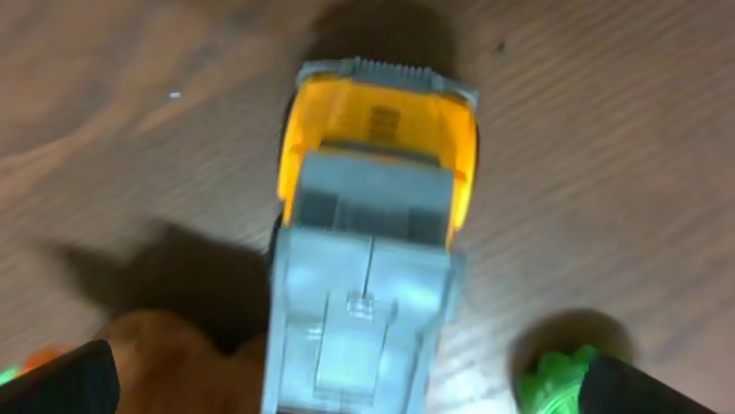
How far is the surface at <90, 93> from where the picture was taken? Answer: about 17.7 centimeters
How far is the surface at <638, 81> from where the picture was taken? Answer: about 17.2 centimeters
Measure how much further back the surface at <38, 337> is relative to the surface at <419, 11>. Answer: about 4.4 centimeters
Estimate depth: the surface at <202, 82>. Answer: about 17.5 centimeters
What's the camera's distance to the surface at <280, 354>? Answer: about 12.8 centimeters
distance from the surface at <280, 354> to the surface at <202, 82>? Answer: about 10.4 centimeters
